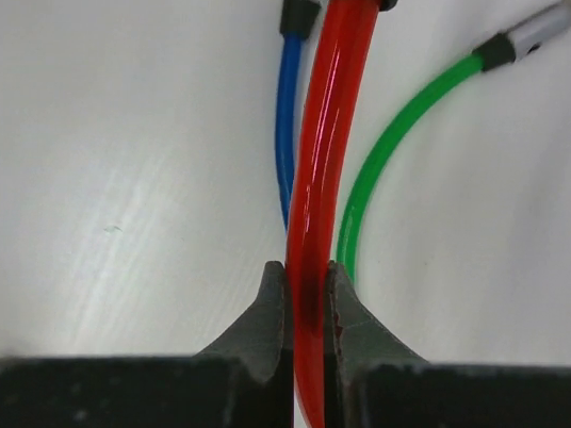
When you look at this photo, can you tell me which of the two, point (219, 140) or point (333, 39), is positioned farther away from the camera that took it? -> point (219, 140)
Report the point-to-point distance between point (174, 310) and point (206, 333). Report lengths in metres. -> 0.026
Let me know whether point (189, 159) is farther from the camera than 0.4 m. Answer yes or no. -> No.
